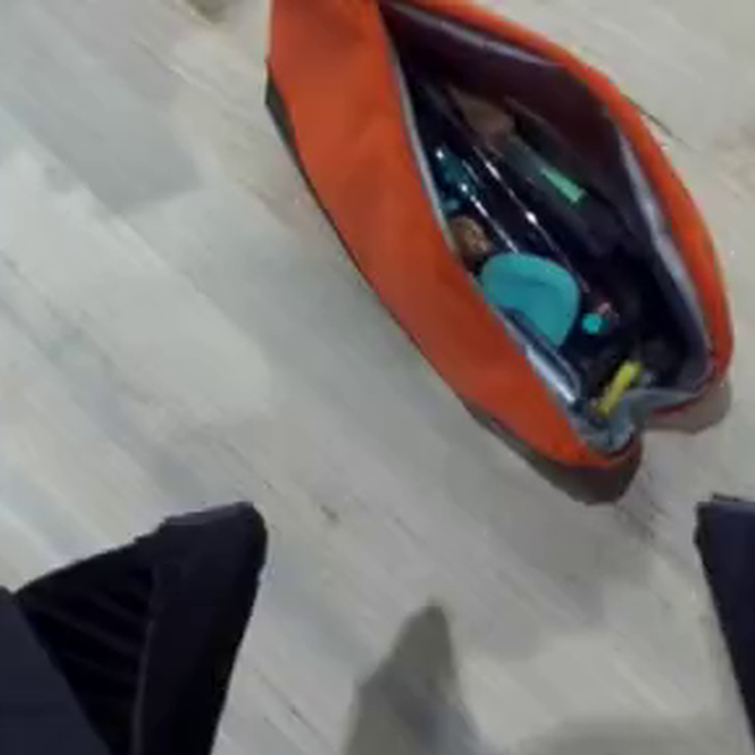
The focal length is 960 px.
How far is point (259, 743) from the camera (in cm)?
36.1
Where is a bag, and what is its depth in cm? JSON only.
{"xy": [502, 220], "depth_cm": 35.8}
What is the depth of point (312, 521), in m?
0.377
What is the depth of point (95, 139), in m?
0.421
